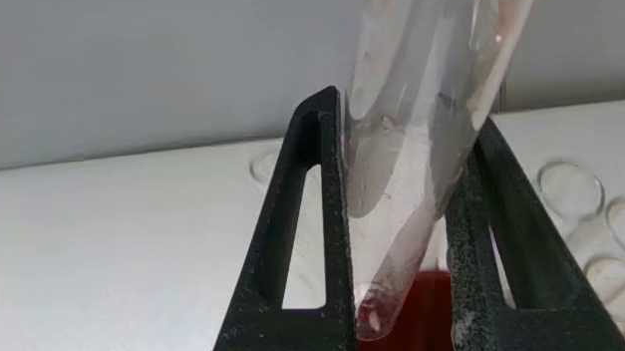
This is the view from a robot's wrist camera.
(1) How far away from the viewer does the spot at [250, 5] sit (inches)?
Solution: 12.9 in.
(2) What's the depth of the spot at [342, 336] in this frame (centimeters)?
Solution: 8.0 cm.
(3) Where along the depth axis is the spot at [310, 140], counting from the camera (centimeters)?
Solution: 12.1 cm.
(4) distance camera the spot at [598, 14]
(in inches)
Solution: 12.8 in.
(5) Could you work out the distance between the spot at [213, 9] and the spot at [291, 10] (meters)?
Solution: 0.040 m.
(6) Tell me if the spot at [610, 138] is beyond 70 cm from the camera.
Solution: Nope.
